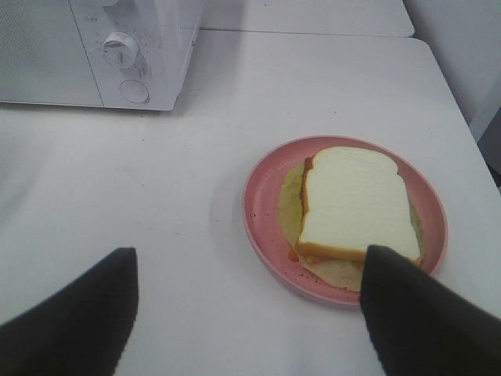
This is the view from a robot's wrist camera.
The lateral correction needed for the sandwich at [354, 204] is to the right.
I need to move sideways to line up with the round pink plate at [262, 204], and the move is 1.9 cm to the right.
The remaining forward travel before the fingers are even with the sandwich at [354, 204] is 23.9 cm.
